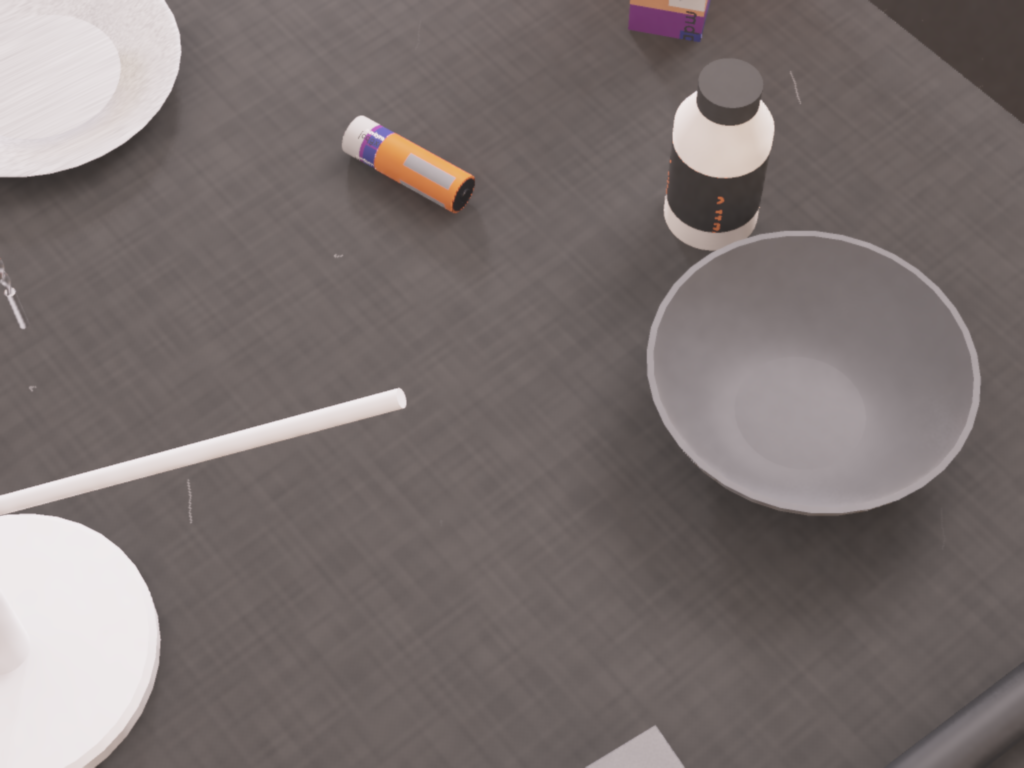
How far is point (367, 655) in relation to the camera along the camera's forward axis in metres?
0.78

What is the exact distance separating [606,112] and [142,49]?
25.1cm

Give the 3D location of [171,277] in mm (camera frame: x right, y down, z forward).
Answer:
(-170, -53, 880)

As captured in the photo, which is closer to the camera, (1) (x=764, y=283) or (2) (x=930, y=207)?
(1) (x=764, y=283)

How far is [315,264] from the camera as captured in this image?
0.88m

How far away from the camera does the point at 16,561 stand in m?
0.78

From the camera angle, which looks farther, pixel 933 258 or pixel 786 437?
pixel 933 258

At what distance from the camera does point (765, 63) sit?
952 millimetres

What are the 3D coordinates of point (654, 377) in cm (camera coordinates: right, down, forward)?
(6.4, -0.3, 79.4)

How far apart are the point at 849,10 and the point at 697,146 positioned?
0.648 feet

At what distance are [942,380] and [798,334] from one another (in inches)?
2.95

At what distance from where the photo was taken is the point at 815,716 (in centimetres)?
76.0

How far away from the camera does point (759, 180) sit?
853mm

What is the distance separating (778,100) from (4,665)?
1.598 ft

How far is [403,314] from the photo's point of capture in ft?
2.85

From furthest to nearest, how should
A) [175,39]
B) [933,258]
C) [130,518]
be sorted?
[175,39]
[933,258]
[130,518]

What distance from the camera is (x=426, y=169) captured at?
88.9cm
